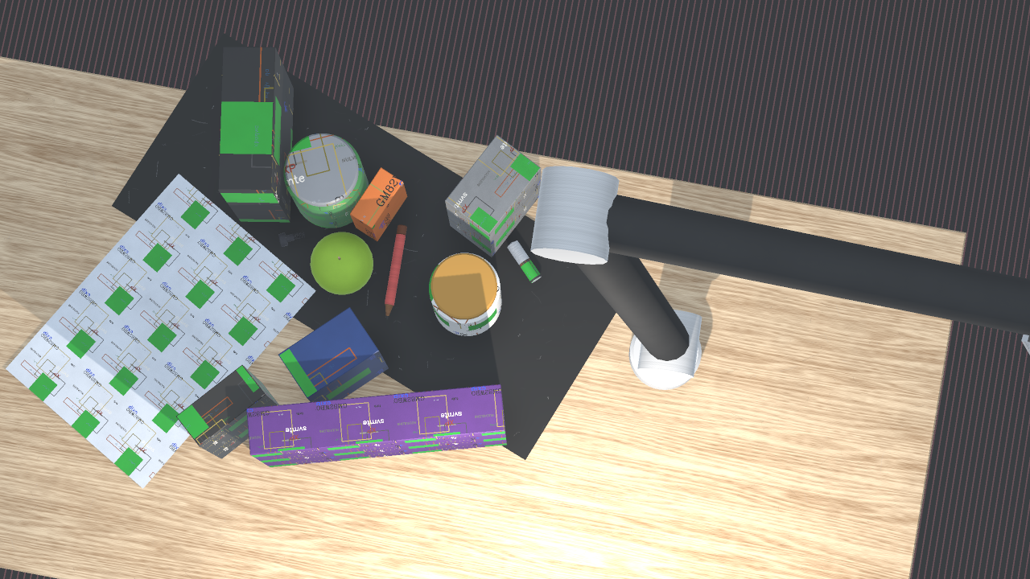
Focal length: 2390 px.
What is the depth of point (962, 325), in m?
3.524
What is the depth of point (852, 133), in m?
3.565
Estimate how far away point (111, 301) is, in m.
2.735
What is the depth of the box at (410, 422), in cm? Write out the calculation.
True span: about 26.8 cm
Edge pixels: (249, 438), (503, 414)
Apparent span = sqrt((503 - 249)^2 + (438 - 414)^2) = 255 px
Distance = focal length * true span / apparent span = 2390 * 26.8 / 255 = 251.2 cm
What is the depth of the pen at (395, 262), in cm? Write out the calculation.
True span: about 11.0 cm
Edge pixels: (386, 319), (402, 225)
Apparent span = sqrt((402 - 386)^2 + (319 - 225)^2) = 95 px
Distance = focal length * true span / apparent span = 2390 * 11.0 / 95 = 276.7 cm
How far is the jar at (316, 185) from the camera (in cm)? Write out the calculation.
True span: about 8.5 cm
Edge pixels: (292, 198), (361, 163)
Apparent span = sqrt((361 - 292)^2 + (198 - 163)^2) = 77 px
Distance = focal length * true span / apparent span = 2390 * 8.5 / 77 = 263.8 cm
